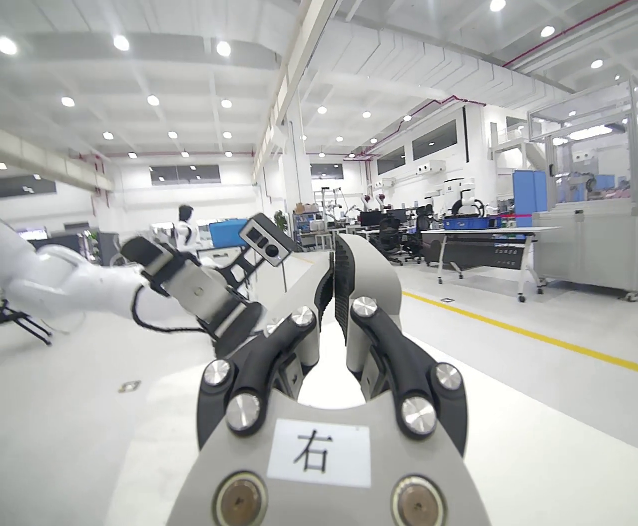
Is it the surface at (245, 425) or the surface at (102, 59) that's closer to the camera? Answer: the surface at (245, 425)
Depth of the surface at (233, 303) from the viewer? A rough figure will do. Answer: 0.3 m
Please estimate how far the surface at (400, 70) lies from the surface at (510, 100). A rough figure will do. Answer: 3.1 m
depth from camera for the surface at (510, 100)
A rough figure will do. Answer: 5.0 m
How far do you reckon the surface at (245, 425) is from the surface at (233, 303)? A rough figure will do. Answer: 0.2 m
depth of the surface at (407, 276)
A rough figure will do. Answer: 4.2 m
